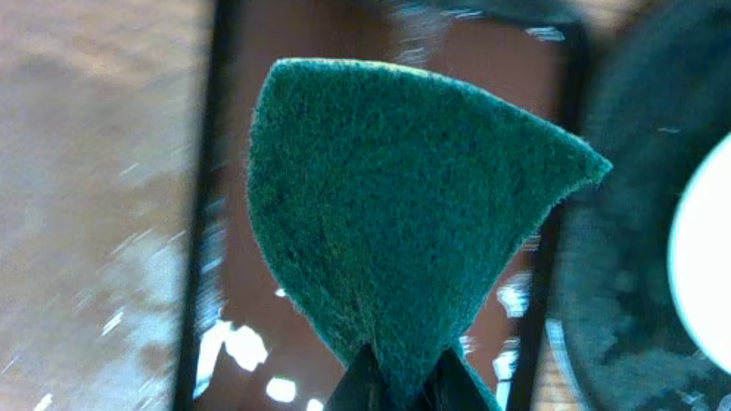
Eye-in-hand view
Could you tell me how far apart the point at (72,105) and the point at (438,292) really are? Answer in cm. Number only.
24.1

Estimate how far from the lens the point at (72,105) is. Answer in cm. Number only.
25.3

What's the distance to the point at (434,109) from the camera position? Answer in cm. Number only.
8.8

